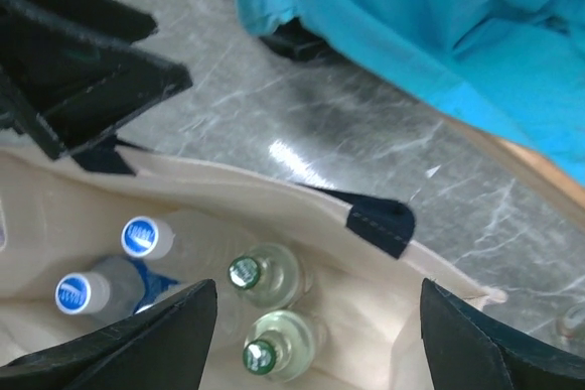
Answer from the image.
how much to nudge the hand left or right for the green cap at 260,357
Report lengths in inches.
Probably 1.9 inches to the left.
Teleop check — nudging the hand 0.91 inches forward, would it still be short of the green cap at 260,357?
yes
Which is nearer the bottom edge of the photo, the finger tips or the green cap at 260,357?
The green cap at 260,357 is closer to the bottom edge than the finger tips.
